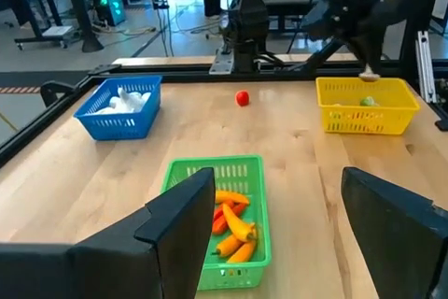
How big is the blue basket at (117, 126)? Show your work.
Actual size ≈ 13.4 cm
Opposite edges: (77, 110), (158, 106)
Size in pixels = √((158 − 77)² + (110 − 106)²) = 81 px
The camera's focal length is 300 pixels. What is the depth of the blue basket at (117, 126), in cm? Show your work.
Depth = focal length × actual size ÷ size in pixels = 300 × 13.4 ÷ 81 = 49.6 cm
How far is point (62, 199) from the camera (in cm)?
40.5
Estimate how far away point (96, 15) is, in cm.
435.2
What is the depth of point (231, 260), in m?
0.299
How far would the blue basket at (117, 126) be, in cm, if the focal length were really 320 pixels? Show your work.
Depth = focal length × actual size ÷ size in pixels = 320 × 13.4 ÷ 81 = 52.9 cm
